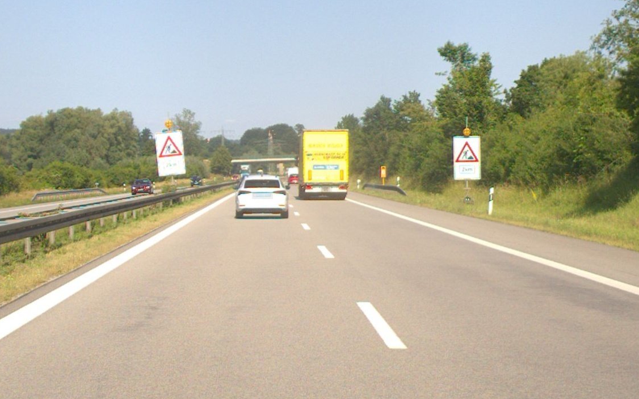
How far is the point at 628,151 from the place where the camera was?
68.3m

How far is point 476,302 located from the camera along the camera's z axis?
22.2 m

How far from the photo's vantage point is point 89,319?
19.5m

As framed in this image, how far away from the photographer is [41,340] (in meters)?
17.0

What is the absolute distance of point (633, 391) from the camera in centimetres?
1353

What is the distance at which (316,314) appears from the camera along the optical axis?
20.1m

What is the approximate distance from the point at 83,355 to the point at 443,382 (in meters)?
3.37

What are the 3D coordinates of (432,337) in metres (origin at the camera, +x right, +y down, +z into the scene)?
(1.02, 1.24, 17.61)

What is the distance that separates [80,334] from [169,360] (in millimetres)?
2730

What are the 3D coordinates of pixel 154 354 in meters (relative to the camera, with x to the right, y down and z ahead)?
(-1.35, 1.26, 15.92)

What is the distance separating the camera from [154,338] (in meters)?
17.3

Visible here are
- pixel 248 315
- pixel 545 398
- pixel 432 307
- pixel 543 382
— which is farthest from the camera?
pixel 432 307

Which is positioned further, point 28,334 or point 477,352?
point 28,334

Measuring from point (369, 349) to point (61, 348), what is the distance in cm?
261

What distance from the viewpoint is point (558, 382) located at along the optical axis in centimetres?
1405

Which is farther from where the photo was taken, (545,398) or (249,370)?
(249,370)

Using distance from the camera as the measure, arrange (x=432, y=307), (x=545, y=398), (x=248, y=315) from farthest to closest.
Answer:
1. (x=432, y=307)
2. (x=248, y=315)
3. (x=545, y=398)

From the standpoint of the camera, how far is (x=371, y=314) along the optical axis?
2008 cm

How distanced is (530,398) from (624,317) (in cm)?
732

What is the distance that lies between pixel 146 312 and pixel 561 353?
5.69 meters

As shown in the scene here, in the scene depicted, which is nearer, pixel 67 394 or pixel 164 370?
pixel 67 394

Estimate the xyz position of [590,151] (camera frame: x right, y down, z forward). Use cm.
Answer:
(1022, -179, 7349)

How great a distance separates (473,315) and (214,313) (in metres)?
2.72
